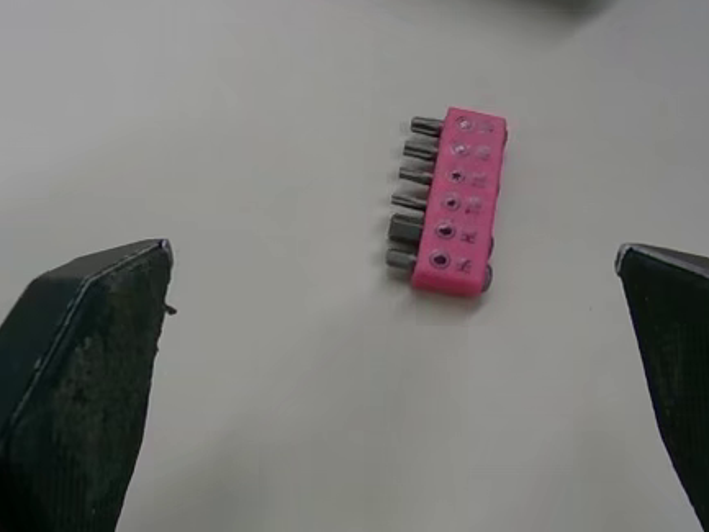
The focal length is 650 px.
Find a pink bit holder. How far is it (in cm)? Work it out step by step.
Position in the image: (441, 246)
Edge pixels: (394, 195), (495, 206)
Span in pixels = sqrt((495 - 394)^2 + (206 - 195)^2) = 102 px
Actual span ≈ 2.5 cm
Distance from the camera = focal length * actual span / span in pixels = 650 * 2.5 / 102 = 15.9 cm
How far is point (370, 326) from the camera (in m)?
0.148
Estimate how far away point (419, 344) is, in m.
0.146
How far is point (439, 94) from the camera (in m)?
0.179
